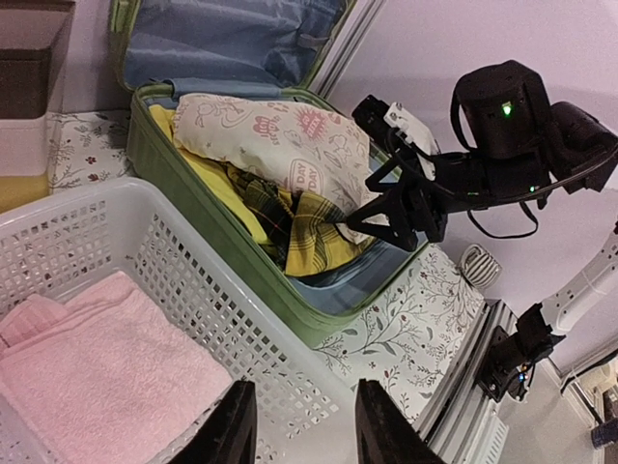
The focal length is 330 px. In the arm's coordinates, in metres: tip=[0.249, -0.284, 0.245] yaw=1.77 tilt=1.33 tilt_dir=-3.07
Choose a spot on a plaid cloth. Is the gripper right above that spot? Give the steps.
Plaid cloth: pixel (310, 246)
Going straight down, the gripper lands at: (191, 456)
Offset right in the image ≈ 0.058 m
Offset up in the image ≈ 0.188 m
Image right, in the arm's axes = (cos(yaw), sin(yaw)) = (cos(1.77), sin(1.77)) = (-0.198, 0.980)
Image up, in the arm's axes = (-sin(yaw), cos(yaw)) = (-0.980, -0.198)
Move = offset right × image right + offset up × image up = 0.058 × (-0.198, 0.980) + 0.188 × (-0.980, -0.198) = (-0.196, 0.020) m
New position = tip + move = (0.249, -0.284) + (-0.196, 0.020) = (0.053, -0.264) m
Distance to move = √((-0.196)² + 0.020²) = 0.197 m
Lined up (within 0.02 m)? 0.197 ≥ 0.02, so no
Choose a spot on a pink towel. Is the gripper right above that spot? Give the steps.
Pink towel: pixel (112, 382)
Going straight down, the gripper lands at: (191, 456)
Offset right in the image ≈ -0.078 m
Offset up in the image ≈ 0.045 m
Image right, in the arm's axes = (cos(yaw), sin(yaw)) = (cos(1.77), sin(1.77)) = (-0.198, 0.980)
Image up, in the arm's axes = (-sin(yaw), cos(yaw)) = (-0.980, -0.198)
Move = offset right × image right + offset up × image up = -0.078 × (-0.198, 0.980) + 0.045 × (-0.980, -0.198) = (-0.029, -0.085) m
New position = tip + move = (0.249, -0.284) + (-0.029, -0.085) = (0.220, -0.369) m
Distance to move = √((-0.029)² + (-0.085)²) = 0.090 m
Lined up (within 0.02 m)? 0.090 ≥ 0.02, so no
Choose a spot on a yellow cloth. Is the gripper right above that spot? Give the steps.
Yellow cloth: pixel (213, 174)
Going straight down, the gripper lands at: (191, 456)
Offset right in the image ≈ -0.051 m (measured parallel to the ground, though from here the point appears right of the landing spot)
Offset up in the image ≈ 0.277 m
Image right, in the arm's axes = (cos(yaw), sin(yaw)) = (cos(1.77), sin(1.77)) = (-0.198, 0.980)
Image up, in the arm's axes = (-sin(yaw), cos(yaw)) = (-0.980, -0.198)
Move = offset right × image right + offset up × image up = -0.051 × (-0.198, 0.980) + 0.277 × (-0.980, -0.198) = (-0.261, -0.105) m
New position = tip + move = (0.249, -0.284) + (-0.261, -0.105) = (-0.012, -0.389) m
Distance to move = √((-0.261)² + (-0.105)²) = 0.281 m
Lined up (within 0.02 m)? 0.281 ≥ 0.02, so no
